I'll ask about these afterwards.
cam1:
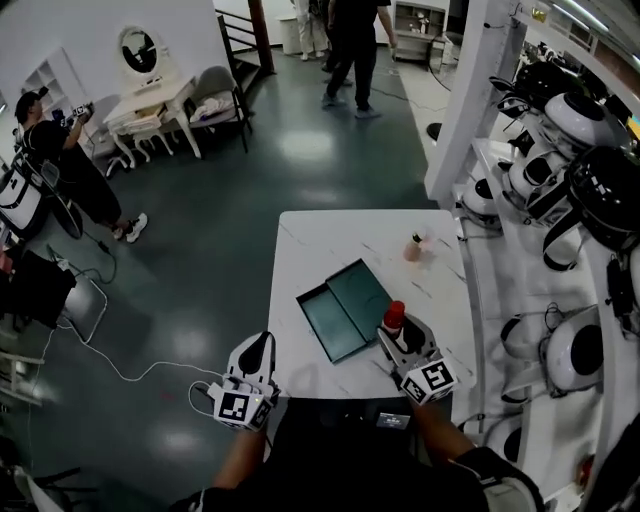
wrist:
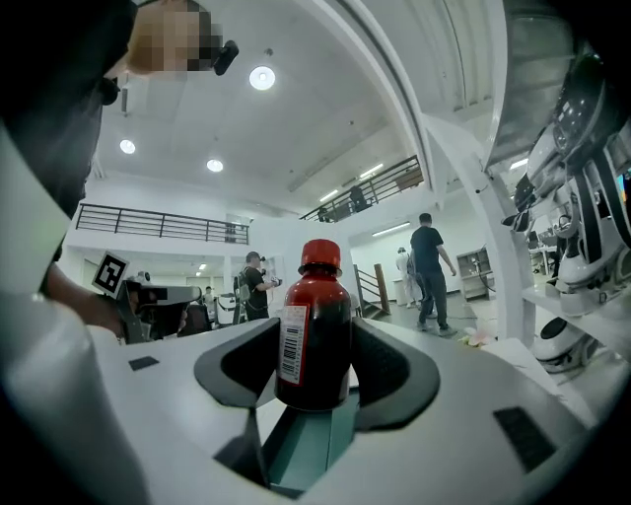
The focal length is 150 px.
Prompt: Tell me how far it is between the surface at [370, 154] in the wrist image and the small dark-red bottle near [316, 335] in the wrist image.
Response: ~7.29 meters.

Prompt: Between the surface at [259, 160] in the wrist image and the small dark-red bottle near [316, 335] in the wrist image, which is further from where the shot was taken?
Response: The surface at [259, 160] in the wrist image.

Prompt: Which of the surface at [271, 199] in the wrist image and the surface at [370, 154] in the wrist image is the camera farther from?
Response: The surface at [271, 199] in the wrist image.

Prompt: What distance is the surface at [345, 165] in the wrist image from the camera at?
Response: ~6.17 meters.

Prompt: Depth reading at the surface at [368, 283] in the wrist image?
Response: ~4.17 meters.

